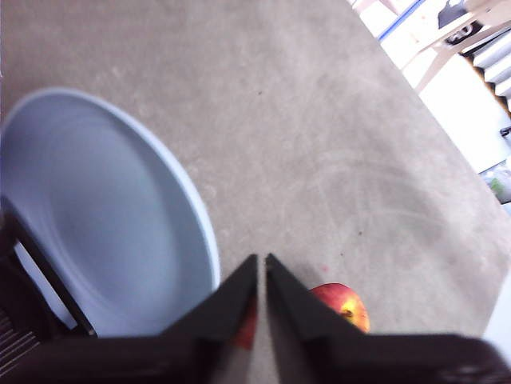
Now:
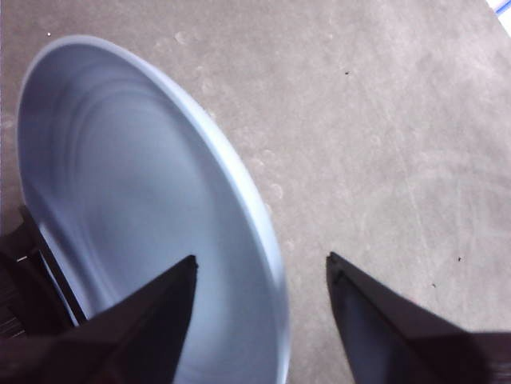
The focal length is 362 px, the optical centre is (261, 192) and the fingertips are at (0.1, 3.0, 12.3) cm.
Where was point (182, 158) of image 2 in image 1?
[137, 166]
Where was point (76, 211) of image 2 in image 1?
[48, 215]
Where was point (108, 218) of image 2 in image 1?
[77, 216]
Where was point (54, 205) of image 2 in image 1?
[27, 213]
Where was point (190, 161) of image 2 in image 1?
[143, 167]
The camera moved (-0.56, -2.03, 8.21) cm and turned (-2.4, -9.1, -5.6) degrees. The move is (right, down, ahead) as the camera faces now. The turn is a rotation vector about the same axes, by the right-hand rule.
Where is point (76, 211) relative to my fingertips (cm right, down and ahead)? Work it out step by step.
Match in image 1: (48, 215)
Lens distortion: small
Without the rotation = (48, 215) rotated by (2.4, 9.1, 5.6) degrees = (119, 182)
Shift in x = 119 - 76 = 43 px
Pixels from centre = 119 - 261 = -142 px
Depth = (focal length * move right - pixels from centre * move ahead) / shift = (362 * (-0.56) - (-142) * 8.21) / 43 = (-202.72 - (-1165.82)) / 43 = 963.1 / 43 = 22.4 cm
Right of the camera = (x - centre x) * depth / focal length = (76 - 261) * 22.4 / 362 = -11.4 cm
Down from the camera = (y - centre y) * depth / focal length = (211 - 192) * 22.4 / 362 = 1.2 cm
Offset = (right, down, depth) - fingertips = (-11.4, 1.2, 22.4) - (0.1, 3.0, 12.3) = (-11.5, -1.8, 10.1) cm
If I closed now, would that point be between the fingertips? no
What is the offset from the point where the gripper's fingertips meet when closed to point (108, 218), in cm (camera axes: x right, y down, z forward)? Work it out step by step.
Match in image 1: (77, 216)
Lens distortion: small
Without the rotation = (77, 216) rotated by (2.4, 9.1, 5.6) degrees = (144, 186)
Shift in x = 144 - 108 = 36 px
Pixels from centre = 144 - 261 = -117 px
Depth = (focal length * move right - pixels from centre * move ahead) / shift = (362 * (-0.56) - (-117) * 8.21) / 36 = (-202.72 - (-960.57)) / 36 = 757.85 / 36 = 21.1 cm
Right of the camera = (x - centre x) * depth / focal length = (108 - 261) * 21.1 / 362 = -8.9 cm
Down from the camera = (y - centre y) * depth / focal length = (218 - 192) * 21.1 / 362 = 1.5 cm
Offset = (right, down, depth) - fingertips = (-8.9, 1.5, 21.1) - (0.1, 3.0, 12.3) = (-9.0, -1.5, 8.8) cm
If I closed now, would that point be between the fingertips? no
